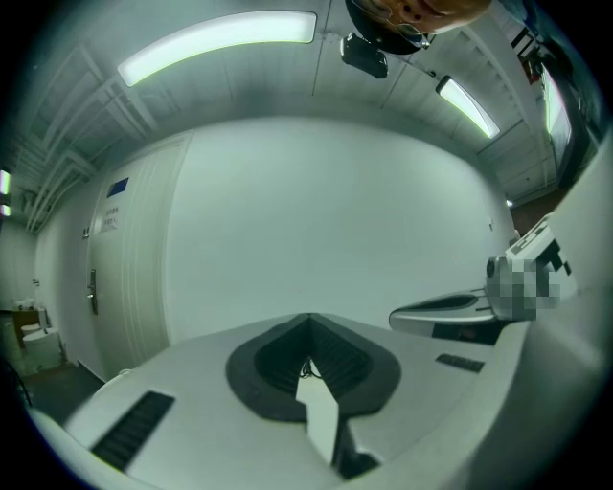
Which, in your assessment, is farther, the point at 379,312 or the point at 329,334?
the point at 379,312

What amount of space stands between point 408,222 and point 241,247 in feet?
2.777

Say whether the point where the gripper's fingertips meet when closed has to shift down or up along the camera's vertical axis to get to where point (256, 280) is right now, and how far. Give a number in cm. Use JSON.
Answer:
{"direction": "down", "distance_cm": 10.9}

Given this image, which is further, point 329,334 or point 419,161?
point 419,161

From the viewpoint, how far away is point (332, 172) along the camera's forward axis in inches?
26.71

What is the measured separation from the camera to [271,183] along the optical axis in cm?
64.5

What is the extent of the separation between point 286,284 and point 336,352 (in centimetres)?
55.7

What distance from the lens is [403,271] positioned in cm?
64.9

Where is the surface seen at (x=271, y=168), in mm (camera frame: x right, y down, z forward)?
(-179, -367, 652)

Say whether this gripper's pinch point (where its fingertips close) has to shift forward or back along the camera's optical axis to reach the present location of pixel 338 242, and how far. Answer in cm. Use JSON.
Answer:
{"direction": "forward", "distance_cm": 53.0}

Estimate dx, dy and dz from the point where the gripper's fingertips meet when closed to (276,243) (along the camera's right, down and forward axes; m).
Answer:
(-0.145, -0.053, 0.507)

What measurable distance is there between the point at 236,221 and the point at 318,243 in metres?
0.386

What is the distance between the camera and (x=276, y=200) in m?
0.637

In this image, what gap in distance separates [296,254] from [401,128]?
115.7 centimetres

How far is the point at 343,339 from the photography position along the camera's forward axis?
2.62 inches

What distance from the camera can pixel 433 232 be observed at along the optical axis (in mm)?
695

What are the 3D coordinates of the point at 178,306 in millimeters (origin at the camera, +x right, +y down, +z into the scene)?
(-638, 313, 538)

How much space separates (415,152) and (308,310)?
1178mm

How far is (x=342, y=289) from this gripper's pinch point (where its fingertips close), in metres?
0.548

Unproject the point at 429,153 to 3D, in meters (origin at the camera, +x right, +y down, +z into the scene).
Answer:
(0.893, -0.663, 0.772)

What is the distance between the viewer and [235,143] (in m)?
0.650

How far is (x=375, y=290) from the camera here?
2.054 ft

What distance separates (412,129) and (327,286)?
1.291 m

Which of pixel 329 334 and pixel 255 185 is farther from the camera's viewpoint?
pixel 255 185

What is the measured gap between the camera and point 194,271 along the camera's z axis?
22.58 inches
